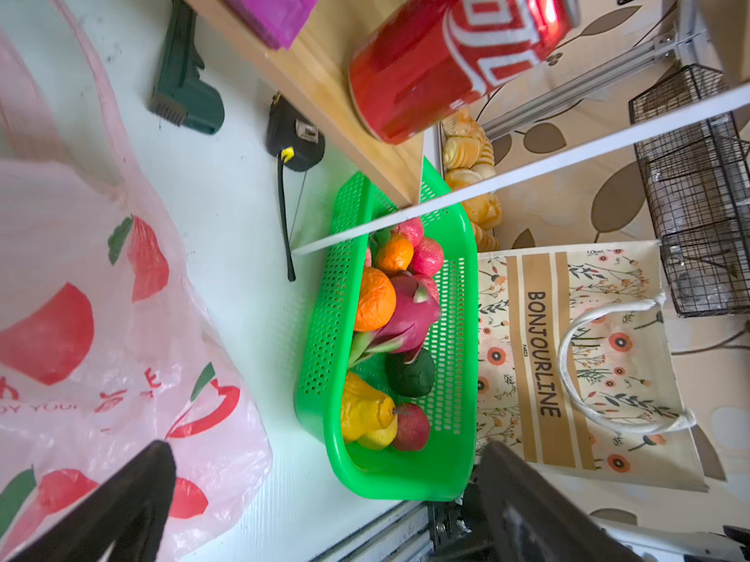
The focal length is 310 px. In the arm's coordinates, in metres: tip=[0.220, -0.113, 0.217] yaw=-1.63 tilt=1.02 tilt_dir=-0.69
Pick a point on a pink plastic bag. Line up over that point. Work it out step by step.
Pink plastic bag: pixel (21, 381)
Spot straight below the gripper: (177, 426)
Offset right in the picture ≈ -0.068 m
Offset up in the picture ≈ 0.023 m
Picture right, in the arm's axes = (cos(yaw), sin(yaw)) = (cos(-1.63), sin(-1.63)) = (-0.059, -0.998)
Picture up, in the arm's axes = (-sin(yaw), cos(yaw)) = (0.998, -0.059)
Move = offset right · picture right + offset up · picture up = -0.068 · (-0.059, -0.998) + 0.023 · (0.998, -0.059) = (0.027, 0.067) m
New position = tip + move = (0.220, -0.113) + (0.027, 0.067) = (0.247, -0.046) m
Length of the move = √(0.027² + 0.067²) = 0.072 m
Lined up before moving (within 0.02 m)? 0.072 ≥ 0.02, so no
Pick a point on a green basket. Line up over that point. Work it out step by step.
Green basket: pixel (433, 469)
Spot straight below the gripper: (177, 426)
Offset right in the picture ≈ 0.306 m
Offset up in the picture ≈ -0.071 m
Picture right, in the arm's axes = (cos(yaw), sin(yaw)) = (cos(-1.63), sin(-1.63)) = (-0.059, -0.998)
Picture up, in the arm's axes = (-sin(yaw), cos(yaw)) = (0.998, -0.059)
Move = offset right · picture right + offset up · picture up = 0.306 · (-0.059, -0.998) + (-0.071) · (0.998, -0.059) = (-0.089, -0.301) m
New position = tip + move = (0.220, -0.113) + (-0.089, -0.301) = (0.131, -0.414) m
Length of the move = √((-0.089)² + (-0.301)²) = 0.314 m
Lined up before moving (within 0.02 m)? 0.314 ≥ 0.02, so no
